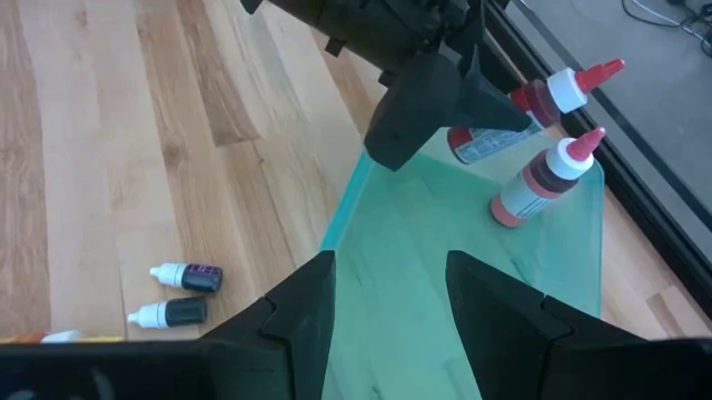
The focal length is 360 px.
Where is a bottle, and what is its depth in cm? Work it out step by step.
Location: (550, 176)
Edge pixels: (492, 216), (605, 134)
Size in the image = √((605 - 492)² + (216 - 134)²) = 140 px
Real size ≈ 10.8 cm
Depth = focal length × real size / size in the image = 360 × 10.8 / 140 = 27.8 cm
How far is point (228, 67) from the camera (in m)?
0.365
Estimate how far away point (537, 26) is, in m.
1.972
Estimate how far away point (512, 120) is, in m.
0.243
